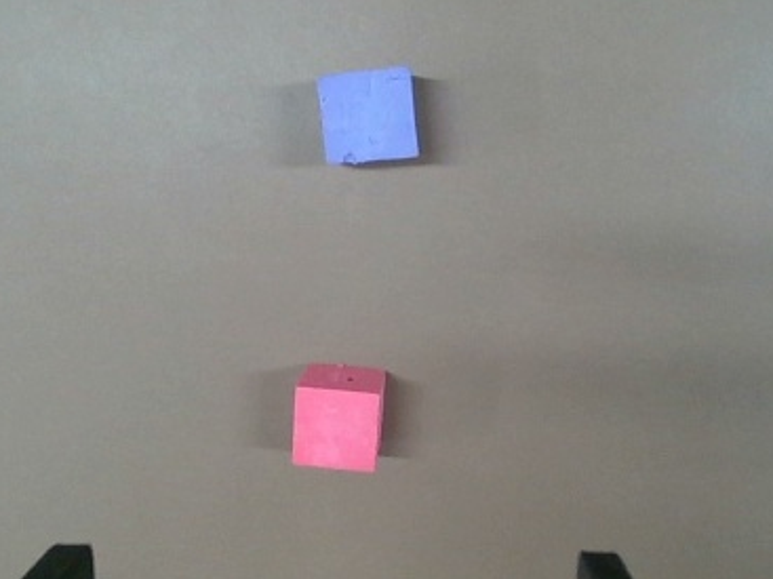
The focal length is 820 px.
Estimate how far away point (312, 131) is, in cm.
59.9
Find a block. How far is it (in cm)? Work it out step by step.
Location: (335, 405)
Edges: (332, 468), (342, 366)
Apparent size = √((342 - 332)² + (468 - 366)²) = 102 px
True size ≈ 7.6 cm
Depth = focal length × true size / apparent size = 820 × 7.6 / 102 = 61.1 cm
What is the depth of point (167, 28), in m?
0.592
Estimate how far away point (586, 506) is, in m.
0.637
